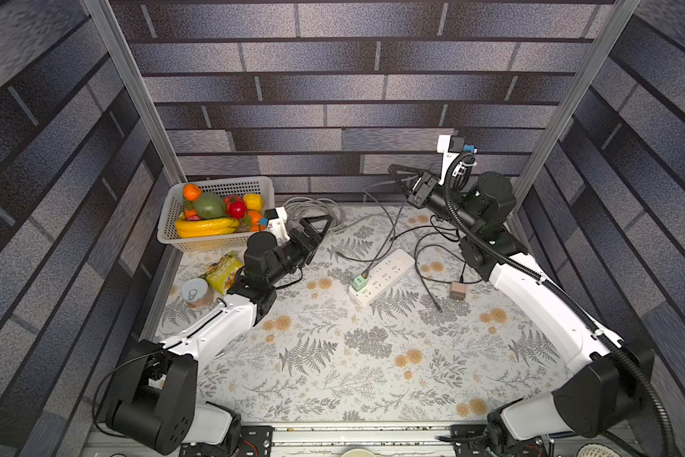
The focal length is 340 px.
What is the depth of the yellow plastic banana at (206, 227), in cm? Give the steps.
Opposite edges: (176, 227), (237, 227)
Physical span: about 19.6 cm
Apparent span = 237 - 176 = 61 px
Distance from the camera = focal length * physical span / apparent span = 340 * 19.6 / 61 = 109.2 cm
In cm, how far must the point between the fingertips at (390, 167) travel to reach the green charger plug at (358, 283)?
38.3
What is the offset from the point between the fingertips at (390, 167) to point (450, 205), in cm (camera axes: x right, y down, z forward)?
9.7, 8.2, -6.4
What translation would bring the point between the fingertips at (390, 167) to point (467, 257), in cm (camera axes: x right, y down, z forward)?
11.9, 17.4, -8.6
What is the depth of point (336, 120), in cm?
103.0
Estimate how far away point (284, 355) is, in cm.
88.5
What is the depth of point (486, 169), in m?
1.171
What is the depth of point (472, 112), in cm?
101.1
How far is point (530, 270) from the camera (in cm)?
52.2
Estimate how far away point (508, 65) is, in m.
0.901
